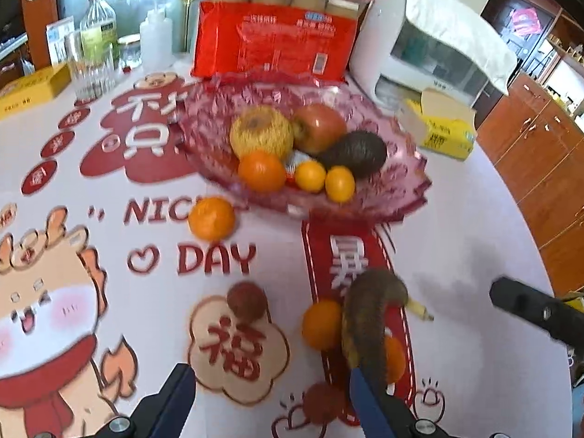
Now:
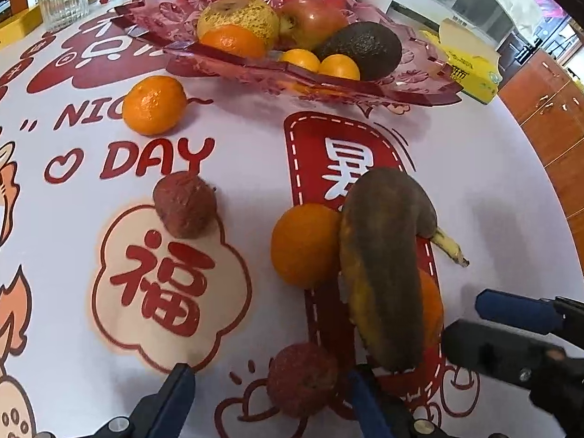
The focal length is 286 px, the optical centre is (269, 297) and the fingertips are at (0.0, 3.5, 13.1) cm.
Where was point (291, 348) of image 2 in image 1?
[315, 385]
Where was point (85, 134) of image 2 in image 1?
[155, 233]
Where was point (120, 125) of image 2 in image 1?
[184, 229]
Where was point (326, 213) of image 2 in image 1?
[333, 308]
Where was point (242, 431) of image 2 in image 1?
[288, 436]
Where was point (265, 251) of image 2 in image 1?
[297, 328]
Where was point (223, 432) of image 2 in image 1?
[277, 437]
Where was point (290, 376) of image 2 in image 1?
[315, 401]
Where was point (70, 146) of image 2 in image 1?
[144, 241]
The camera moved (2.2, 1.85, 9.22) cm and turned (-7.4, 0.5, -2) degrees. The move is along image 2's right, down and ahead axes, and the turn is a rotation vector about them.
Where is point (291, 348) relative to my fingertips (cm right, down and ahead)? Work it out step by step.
Same point in image 1: (315, 385)
Lens distortion: too large to triangulate
Depth ≈ 12.0 cm
Right of the camera = (x - centre x) · depth / focal length = (291 - 269) · 12.0 / 286 = 0.9 cm
Down from the camera = (y - centre y) · depth / focal length = (348 - 297) · 12.0 / 286 = 2.1 cm
From the fingertips = (right, down, depth) - fingertips = (0.9, 2.1, 12.0) - (0.0, 3.5, 13.1) = (0.9, -1.4, -1.1) cm
Would the fingertips close on that exact spot? maybe
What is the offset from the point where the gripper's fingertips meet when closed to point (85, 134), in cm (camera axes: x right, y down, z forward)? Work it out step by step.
Same point in image 1: (155, 233)
Lens distortion: too large to triangulate
Depth ≈ 14.3 cm
Right of the camera ≈ -12.7 cm
Down from the camera ≈ -11.2 cm
From the fingertips = (right, down, depth) - fingertips = (-12.7, -11.2, 14.3) - (0.0, 3.5, 13.1) = (-12.7, -14.7, 1.2) cm
Would the fingertips close on that exact spot? no
